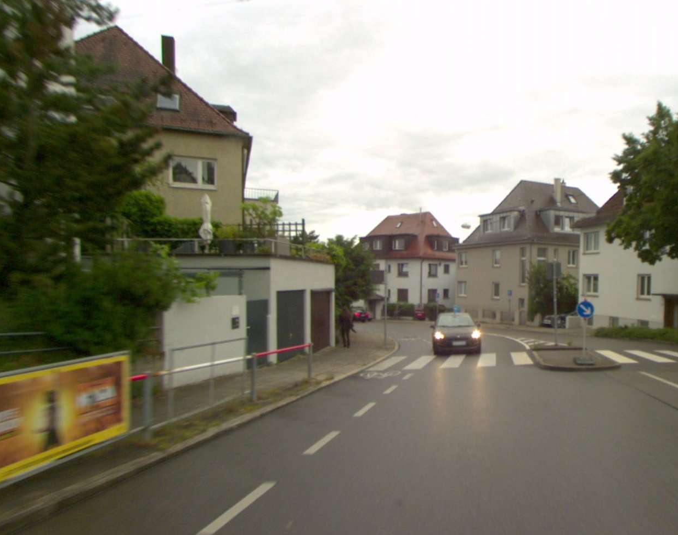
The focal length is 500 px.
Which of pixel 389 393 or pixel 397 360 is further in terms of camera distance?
pixel 397 360

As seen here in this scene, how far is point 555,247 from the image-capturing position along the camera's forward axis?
135ft

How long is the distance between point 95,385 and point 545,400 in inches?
251

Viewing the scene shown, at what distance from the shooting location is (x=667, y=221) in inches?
709

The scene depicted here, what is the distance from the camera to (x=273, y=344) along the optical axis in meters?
14.1

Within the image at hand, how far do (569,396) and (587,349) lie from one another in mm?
9221

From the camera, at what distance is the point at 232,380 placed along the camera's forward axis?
11.8 metres

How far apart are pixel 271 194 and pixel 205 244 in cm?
1135

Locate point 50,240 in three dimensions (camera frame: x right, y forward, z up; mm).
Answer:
(-3707, 7682, 317)

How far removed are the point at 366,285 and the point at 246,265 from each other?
10420mm

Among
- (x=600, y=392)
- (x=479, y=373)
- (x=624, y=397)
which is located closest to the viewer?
(x=624, y=397)

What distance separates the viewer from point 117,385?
5747mm

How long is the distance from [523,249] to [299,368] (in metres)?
32.5

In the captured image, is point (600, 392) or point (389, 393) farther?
point (389, 393)

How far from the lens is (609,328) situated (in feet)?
84.3

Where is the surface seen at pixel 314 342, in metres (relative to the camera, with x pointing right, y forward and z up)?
(-0.67, 17.54, -2.61)

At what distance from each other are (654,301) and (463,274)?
24.7 meters

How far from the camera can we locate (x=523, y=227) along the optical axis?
138 feet

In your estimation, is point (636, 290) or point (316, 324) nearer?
point (316, 324)

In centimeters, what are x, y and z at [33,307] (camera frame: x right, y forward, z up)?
(-397, 773, -58)

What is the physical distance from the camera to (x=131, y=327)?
8.25 m

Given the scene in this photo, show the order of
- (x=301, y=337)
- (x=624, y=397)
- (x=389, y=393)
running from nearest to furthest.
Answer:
(x=624, y=397) → (x=389, y=393) → (x=301, y=337)

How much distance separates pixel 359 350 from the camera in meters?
19.6
